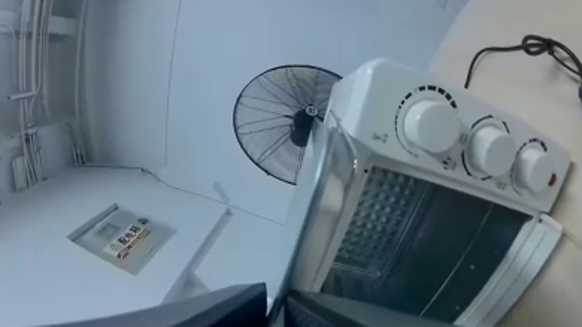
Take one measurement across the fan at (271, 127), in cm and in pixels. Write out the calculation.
True size ≈ 56.5 cm
Edge pixels: (255, 165), (298, 65)
Size in pixels = √((298 − 255)² + (165 − 65)²) = 109 px
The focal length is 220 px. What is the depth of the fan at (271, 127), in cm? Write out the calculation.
Distance = focal length × true size ÷ size in pixels = 220 × 56.5 ÷ 109 = 114.0 cm
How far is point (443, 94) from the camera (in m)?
0.140
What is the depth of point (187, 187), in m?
1.830
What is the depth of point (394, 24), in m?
1.169
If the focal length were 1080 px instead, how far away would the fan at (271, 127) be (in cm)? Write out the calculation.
Distance = focal length × true size ÷ size in pixels = 1080 × 56.5 ÷ 109 = 559.8 cm
